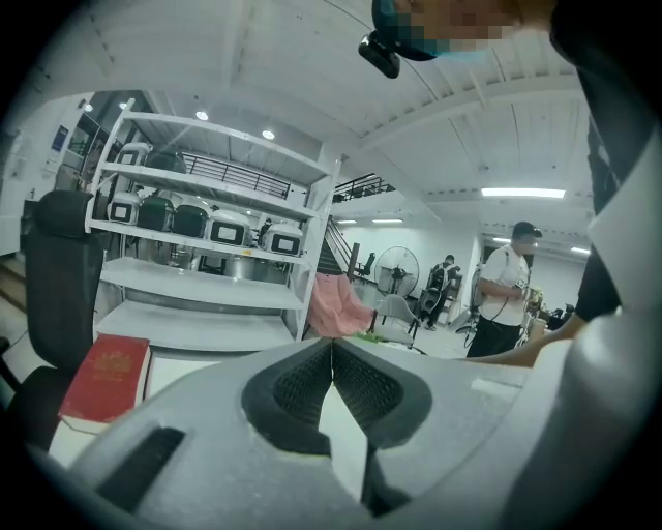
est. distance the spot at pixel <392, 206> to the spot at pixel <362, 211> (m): 1.21
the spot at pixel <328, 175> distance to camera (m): 1.40
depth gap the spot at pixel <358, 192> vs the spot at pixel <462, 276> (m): 2.70
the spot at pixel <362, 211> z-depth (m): 5.37
